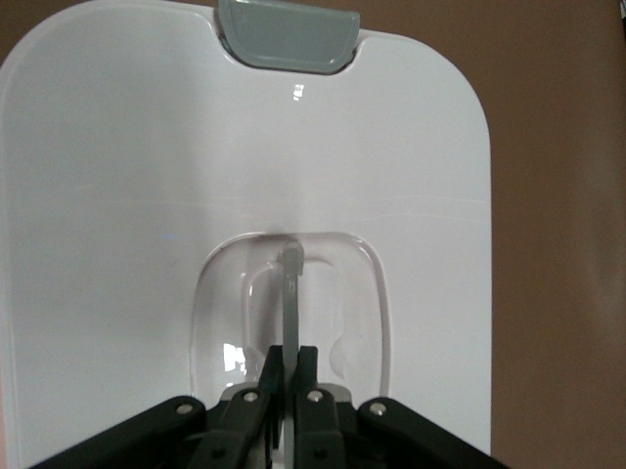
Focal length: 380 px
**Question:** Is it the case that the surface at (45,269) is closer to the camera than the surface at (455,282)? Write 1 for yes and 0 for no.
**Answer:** 1

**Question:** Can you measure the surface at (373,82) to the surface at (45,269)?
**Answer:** 171mm.

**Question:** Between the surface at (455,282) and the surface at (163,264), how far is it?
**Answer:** 145mm.

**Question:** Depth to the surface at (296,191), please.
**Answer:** 183mm.

